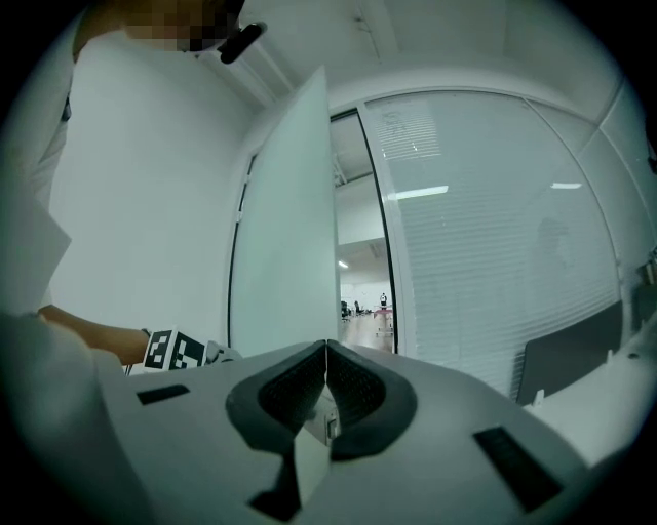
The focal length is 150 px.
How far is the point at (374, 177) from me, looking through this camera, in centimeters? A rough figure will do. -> 58 cm
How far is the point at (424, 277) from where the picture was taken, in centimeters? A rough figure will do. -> 45 cm
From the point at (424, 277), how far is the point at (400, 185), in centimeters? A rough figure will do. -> 36 cm
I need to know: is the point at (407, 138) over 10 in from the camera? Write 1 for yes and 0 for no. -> 1
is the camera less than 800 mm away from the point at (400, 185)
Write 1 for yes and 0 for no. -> 1
